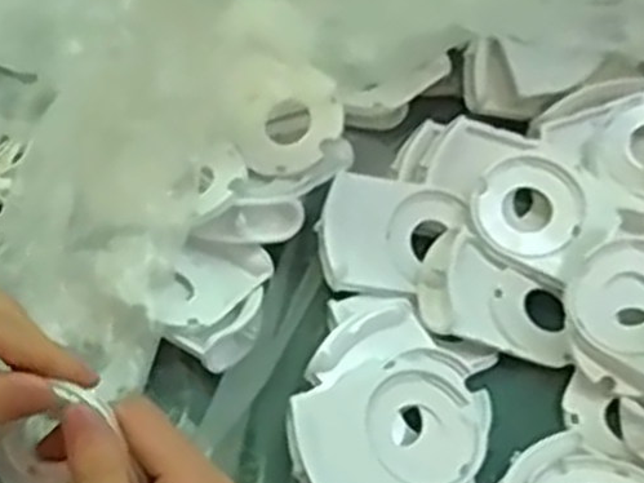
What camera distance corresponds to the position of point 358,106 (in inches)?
21.31

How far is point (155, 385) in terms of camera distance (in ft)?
1.48

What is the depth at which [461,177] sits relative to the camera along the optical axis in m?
0.53

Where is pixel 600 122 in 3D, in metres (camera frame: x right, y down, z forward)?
(0.135, -0.059, 0.565)

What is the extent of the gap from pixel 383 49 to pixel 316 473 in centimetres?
23.3

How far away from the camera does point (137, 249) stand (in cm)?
45.6

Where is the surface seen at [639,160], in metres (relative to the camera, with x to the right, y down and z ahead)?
(0.154, -0.039, 0.566)

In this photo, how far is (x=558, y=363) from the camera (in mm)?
501

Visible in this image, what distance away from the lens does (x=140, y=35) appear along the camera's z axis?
452 millimetres

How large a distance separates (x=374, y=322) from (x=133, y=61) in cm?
15.9

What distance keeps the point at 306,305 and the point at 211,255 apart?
0.05m

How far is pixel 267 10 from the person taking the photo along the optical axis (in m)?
0.54

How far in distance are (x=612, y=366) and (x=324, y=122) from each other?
174mm

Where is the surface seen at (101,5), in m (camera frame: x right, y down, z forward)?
(-0.096, -0.103, 0.440)

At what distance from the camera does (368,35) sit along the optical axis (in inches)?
21.30

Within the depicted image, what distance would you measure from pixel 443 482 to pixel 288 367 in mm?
85

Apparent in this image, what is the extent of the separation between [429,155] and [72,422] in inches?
10.28

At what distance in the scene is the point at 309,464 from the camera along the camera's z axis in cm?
40.7
